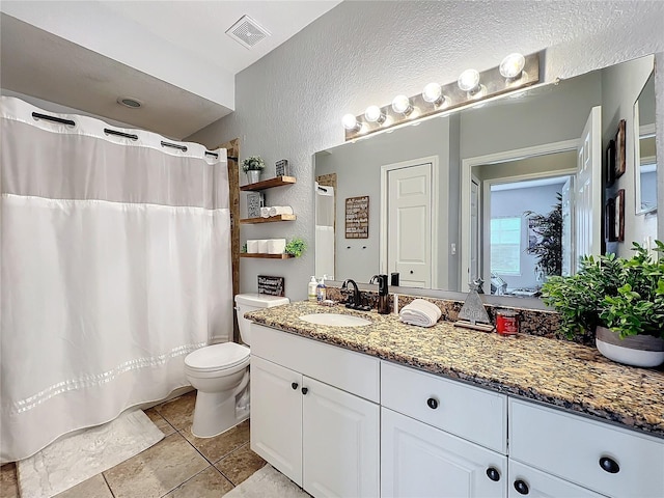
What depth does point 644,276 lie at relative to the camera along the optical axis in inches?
33.4

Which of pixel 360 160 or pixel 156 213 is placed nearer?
pixel 360 160

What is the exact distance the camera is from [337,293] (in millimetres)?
1916

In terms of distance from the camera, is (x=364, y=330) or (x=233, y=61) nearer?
(x=364, y=330)

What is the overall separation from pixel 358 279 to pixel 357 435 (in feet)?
2.81

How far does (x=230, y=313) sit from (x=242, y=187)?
1049 mm

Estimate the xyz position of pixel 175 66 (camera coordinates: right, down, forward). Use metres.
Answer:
(-1.11, -1.30, 2.18)

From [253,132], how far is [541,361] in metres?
2.36

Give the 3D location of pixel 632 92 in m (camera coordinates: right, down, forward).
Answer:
(1.05, -0.55, 1.07)

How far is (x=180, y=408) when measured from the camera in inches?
87.6

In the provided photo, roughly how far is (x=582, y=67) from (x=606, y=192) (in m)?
0.48

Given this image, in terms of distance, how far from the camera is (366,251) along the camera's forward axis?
1.78 m

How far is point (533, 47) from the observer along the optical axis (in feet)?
4.11

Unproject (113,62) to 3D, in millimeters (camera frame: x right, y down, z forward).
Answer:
(-1363, -1163, 1906)

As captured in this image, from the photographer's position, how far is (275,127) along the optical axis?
2275 millimetres

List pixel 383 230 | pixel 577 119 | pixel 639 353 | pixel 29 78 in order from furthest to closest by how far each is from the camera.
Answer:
pixel 29 78 > pixel 383 230 > pixel 577 119 > pixel 639 353

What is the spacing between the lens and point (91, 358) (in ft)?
6.11

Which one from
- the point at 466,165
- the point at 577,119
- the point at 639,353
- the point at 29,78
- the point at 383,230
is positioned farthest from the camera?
the point at 29,78

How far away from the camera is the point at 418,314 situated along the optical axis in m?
1.36

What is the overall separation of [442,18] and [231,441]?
2.56 metres

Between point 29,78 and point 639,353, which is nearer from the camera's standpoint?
point 639,353

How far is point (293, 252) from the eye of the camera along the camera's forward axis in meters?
2.09

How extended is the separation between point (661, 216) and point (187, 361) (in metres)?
2.30
